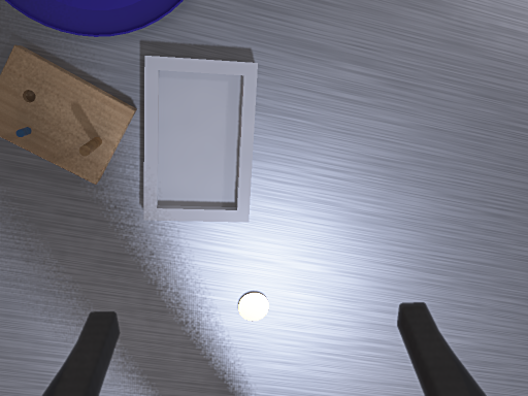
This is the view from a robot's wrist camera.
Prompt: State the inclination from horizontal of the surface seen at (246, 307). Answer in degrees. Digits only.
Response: 0

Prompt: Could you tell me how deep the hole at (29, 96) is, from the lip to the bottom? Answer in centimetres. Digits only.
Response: 0.6

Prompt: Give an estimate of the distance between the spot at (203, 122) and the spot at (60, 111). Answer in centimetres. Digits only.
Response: 9.1

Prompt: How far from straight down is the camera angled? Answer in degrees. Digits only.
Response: 16

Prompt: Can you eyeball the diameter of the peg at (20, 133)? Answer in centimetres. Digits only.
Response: 0.5

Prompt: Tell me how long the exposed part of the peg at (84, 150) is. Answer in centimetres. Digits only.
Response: 3.9

